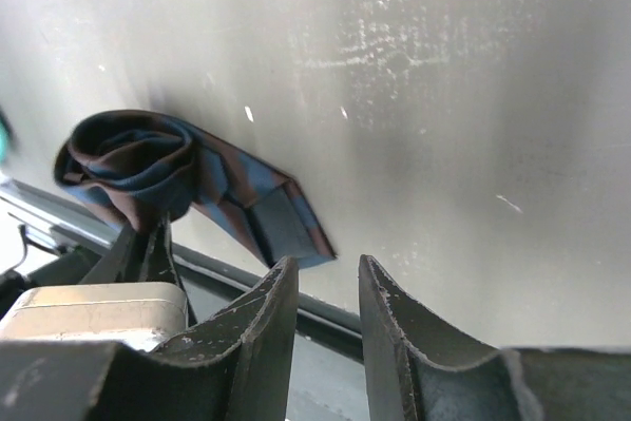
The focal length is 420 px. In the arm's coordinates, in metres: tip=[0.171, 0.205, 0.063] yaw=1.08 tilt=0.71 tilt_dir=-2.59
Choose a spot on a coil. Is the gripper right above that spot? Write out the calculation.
Coil: pixel (132, 161)
Going straight down, the gripper lands at: (399, 203)
Offset right in the picture ≈ -0.137 m
Offset up in the picture ≈ -0.001 m
Picture right, in the arm's axes = (cos(yaw), sin(yaw)) = (cos(1.08), sin(1.08)) = (0.471, 0.882)
Picture up, in the arm's axes = (-sin(yaw), cos(yaw)) = (-0.882, 0.471)
Move = offset right · picture right + offset up · picture up = -0.137 · (0.471, 0.882) + (-0.001) · (-0.882, 0.471) = (-0.064, -0.121) m
Target = tip + move = (0.171, 0.205) + (-0.064, -0.121) = (0.107, 0.084) m
Distance to move = √((-0.064)² + (-0.121)²) = 0.137 m
Lined up (within 0.02 m)? 0.137 ≥ 0.02, so no
